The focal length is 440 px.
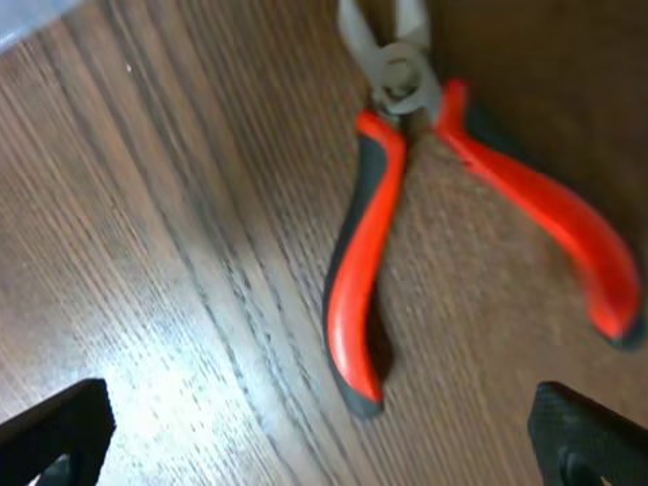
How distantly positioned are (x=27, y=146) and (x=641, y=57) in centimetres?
15.5

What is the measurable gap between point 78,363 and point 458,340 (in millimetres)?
118

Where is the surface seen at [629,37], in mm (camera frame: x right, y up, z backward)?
(70, 47, -100)

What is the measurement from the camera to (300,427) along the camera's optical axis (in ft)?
0.46

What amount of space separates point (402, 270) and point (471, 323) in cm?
2.6

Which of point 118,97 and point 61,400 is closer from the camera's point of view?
point 61,400

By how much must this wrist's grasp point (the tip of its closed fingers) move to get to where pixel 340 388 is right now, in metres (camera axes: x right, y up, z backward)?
(0.007, -0.006, -0.028)

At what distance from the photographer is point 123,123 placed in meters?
0.11

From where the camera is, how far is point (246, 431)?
5.62 inches

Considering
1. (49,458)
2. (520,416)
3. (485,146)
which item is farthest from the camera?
(520,416)

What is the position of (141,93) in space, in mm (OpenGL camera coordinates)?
(-46, 38, -110)

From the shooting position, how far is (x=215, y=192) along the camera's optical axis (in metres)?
0.12

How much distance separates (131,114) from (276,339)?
0.07 metres

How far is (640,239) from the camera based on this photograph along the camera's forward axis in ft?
0.38

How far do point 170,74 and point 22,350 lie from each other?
10.0cm

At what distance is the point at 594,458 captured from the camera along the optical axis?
0.07 meters

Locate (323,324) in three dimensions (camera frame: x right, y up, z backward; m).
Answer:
(0.000, -0.023, -0.122)

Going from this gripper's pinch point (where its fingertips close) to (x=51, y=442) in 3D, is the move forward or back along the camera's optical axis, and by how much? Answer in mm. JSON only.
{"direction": "back", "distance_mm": 21}

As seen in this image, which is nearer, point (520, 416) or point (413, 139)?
point (413, 139)

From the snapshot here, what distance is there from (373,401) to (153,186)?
0.08 m

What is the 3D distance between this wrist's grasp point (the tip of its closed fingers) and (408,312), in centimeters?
4.3

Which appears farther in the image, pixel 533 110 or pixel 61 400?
pixel 533 110

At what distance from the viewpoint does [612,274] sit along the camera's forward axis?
0.11 m

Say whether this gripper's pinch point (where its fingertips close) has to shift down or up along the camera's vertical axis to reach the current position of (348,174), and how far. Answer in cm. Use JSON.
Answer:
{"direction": "up", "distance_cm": 5.2}

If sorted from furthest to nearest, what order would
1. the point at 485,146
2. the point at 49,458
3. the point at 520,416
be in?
1. the point at 520,416
2. the point at 485,146
3. the point at 49,458

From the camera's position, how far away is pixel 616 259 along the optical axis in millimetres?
107

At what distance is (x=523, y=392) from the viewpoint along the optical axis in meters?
0.13
